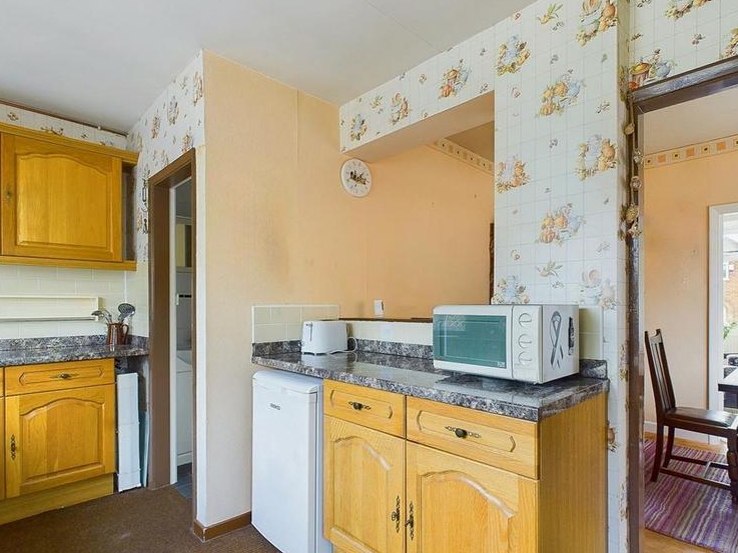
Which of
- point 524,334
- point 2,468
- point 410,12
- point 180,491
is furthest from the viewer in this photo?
point 180,491

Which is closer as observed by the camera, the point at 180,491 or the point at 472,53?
the point at 472,53

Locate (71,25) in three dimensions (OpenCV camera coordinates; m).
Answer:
(-1.31, -1.10, 2.03)

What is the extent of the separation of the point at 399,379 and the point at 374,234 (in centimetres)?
156

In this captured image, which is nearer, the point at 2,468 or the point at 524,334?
the point at 524,334

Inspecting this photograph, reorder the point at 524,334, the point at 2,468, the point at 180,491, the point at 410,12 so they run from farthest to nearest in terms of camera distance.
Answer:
the point at 180,491, the point at 2,468, the point at 410,12, the point at 524,334

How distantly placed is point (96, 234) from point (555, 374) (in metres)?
2.85

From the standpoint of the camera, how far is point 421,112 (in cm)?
222

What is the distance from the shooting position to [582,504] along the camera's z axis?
1.23 meters

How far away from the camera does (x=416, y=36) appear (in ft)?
6.67

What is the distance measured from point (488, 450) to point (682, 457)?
262cm

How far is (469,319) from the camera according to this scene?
1414 millimetres

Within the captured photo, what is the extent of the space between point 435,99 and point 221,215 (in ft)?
4.04

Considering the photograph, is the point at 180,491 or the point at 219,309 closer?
the point at 219,309

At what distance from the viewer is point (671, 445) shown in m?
2.51

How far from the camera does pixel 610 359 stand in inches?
55.4

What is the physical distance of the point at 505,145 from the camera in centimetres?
179

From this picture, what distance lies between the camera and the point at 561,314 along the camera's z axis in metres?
1.33

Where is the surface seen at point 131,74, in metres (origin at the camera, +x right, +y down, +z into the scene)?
(-1.28, -1.09, 2.46)

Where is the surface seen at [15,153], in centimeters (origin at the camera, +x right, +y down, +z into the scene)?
(-199, -68, 255)

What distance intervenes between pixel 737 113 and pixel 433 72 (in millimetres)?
2261

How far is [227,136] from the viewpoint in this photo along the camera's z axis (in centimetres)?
223

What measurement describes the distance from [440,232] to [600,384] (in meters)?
2.20
